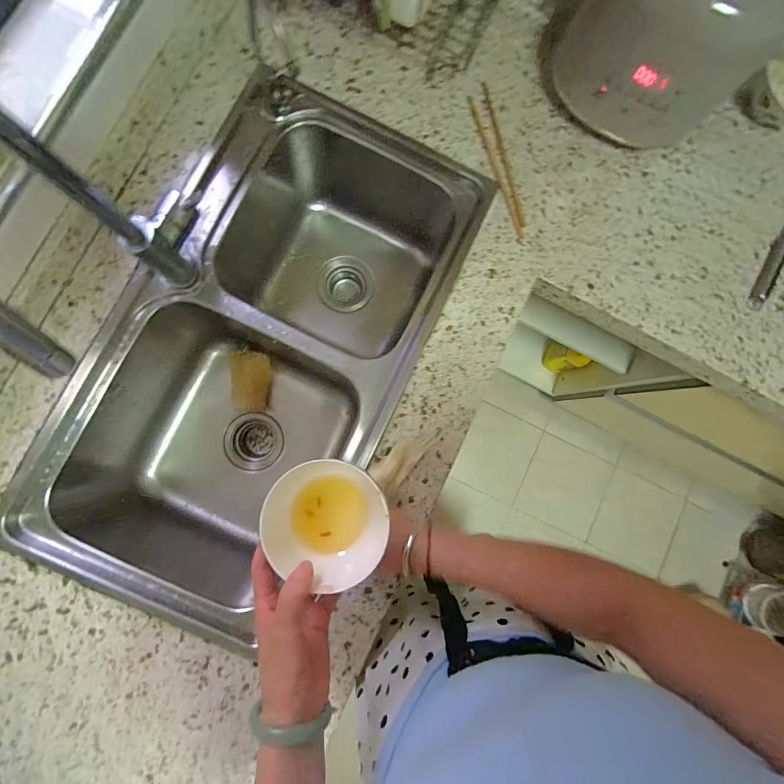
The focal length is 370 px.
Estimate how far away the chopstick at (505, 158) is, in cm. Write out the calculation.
Opposite edges: (482, 83), (523, 228)
Actual size ≈ 22.9 cm
Size in the image = √((523 − 482)² + (228 − 83)²) = 151 px
Depth = focal length × actual size / size in the image = 370 × 22.9 / 151 = 56.1 cm
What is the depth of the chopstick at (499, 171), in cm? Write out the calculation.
Opposite edges: (474, 98), (518, 239)
Actual size ≈ 22.5 cm
Size in the image = √((518 − 474)² + (239 − 98)²) = 148 px
Depth = focal length × actual size / size in the image = 370 × 22.5 / 148 = 56.2 cm
